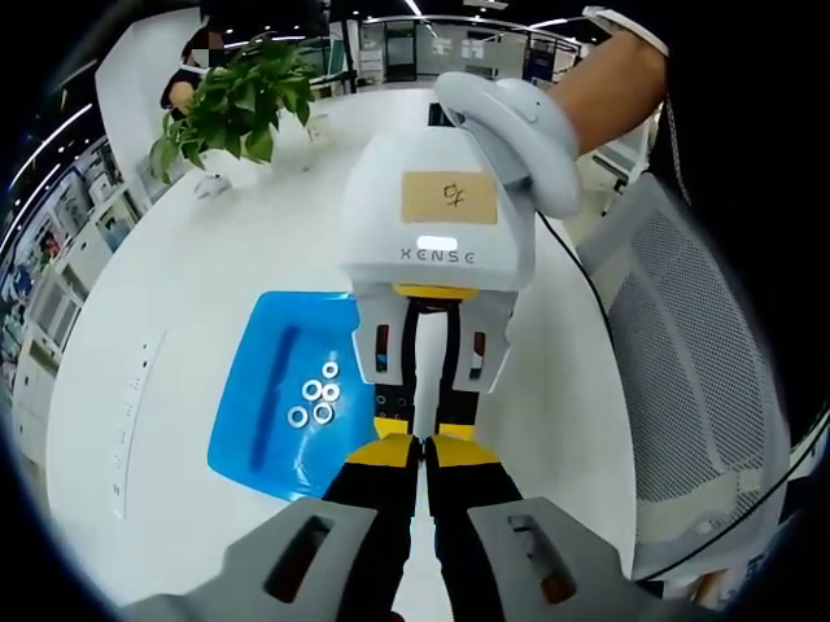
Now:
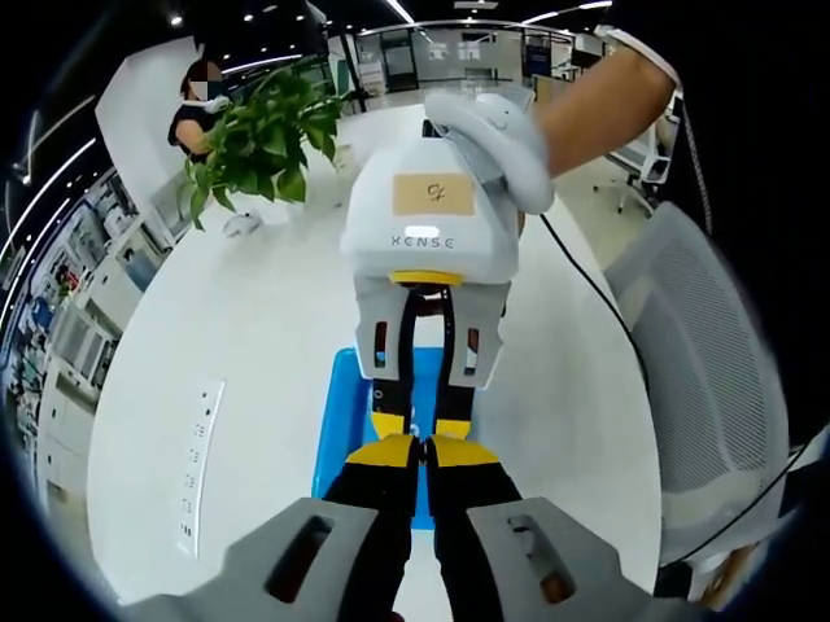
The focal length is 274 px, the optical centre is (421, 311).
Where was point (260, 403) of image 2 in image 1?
[190, 356]
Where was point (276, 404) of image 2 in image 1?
[205, 358]
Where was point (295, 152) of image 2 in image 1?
[266, 112]
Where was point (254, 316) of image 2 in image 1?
[203, 271]
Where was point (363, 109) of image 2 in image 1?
[354, 89]
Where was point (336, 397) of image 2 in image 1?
[251, 345]
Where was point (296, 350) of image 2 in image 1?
[233, 303]
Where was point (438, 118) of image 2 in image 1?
moved
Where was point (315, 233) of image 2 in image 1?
[277, 194]
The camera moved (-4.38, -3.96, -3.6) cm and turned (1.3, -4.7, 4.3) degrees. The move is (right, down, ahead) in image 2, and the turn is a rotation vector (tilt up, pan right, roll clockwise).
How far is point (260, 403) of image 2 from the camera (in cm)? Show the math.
Match in image 1: (190, 356)
Lens distortion: too large to triangulate
Depth by eye ≈ 29.8 cm
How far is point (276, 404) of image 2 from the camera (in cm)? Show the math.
Match in image 1: (205, 358)
Lens distortion: too large to triangulate
Depth by eye ≈ 29.7 cm
